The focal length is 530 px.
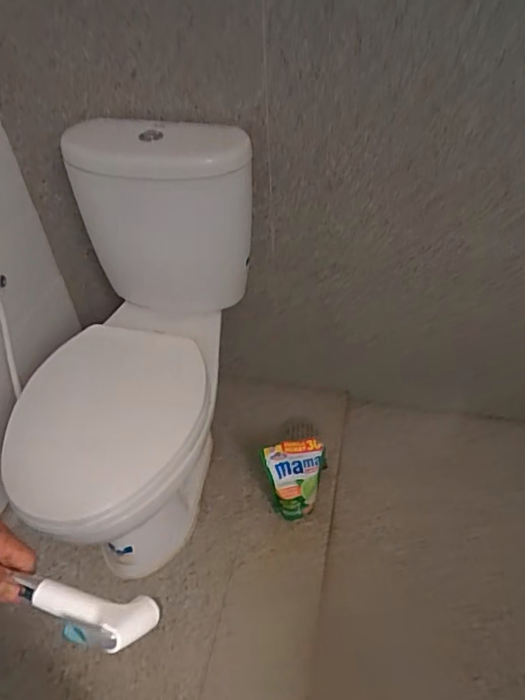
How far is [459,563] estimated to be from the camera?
3.980 feet

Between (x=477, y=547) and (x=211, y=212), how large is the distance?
0.968m

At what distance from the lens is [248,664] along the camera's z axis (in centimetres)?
106.2

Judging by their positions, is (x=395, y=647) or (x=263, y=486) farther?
(x=263, y=486)

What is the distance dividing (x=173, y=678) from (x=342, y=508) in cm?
52.2

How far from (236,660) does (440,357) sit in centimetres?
89.2

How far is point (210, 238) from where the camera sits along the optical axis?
1125 millimetres

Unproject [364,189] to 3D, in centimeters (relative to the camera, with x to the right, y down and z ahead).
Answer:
(21.5, -33.9, 112.0)

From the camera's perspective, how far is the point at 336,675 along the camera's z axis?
41.13 inches

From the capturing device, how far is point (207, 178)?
1.004 metres

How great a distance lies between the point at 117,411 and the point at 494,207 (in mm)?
862

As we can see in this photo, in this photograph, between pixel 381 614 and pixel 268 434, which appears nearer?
pixel 381 614

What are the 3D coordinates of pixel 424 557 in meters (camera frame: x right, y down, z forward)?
(0.374, 0.477, 1.224)

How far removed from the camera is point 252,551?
122.6 cm

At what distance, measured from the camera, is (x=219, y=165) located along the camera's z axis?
3.260ft

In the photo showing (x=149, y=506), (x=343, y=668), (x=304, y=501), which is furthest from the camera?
(x=304, y=501)

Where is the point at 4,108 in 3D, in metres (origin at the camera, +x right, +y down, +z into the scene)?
(-0.595, -0.558, 1.226)

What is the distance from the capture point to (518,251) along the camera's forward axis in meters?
1.130

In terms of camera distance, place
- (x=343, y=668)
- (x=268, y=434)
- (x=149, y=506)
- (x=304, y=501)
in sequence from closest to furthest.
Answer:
1. (x=149, y=506)
2. (x=343, y=668)
3. (x=304, y=501)
4. (x=268, y=434)

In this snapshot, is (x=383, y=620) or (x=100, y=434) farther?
(x=383, y=620)

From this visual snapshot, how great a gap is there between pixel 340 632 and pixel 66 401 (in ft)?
2.438

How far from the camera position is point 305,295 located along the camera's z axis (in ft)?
4.507

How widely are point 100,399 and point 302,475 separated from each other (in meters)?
0.473
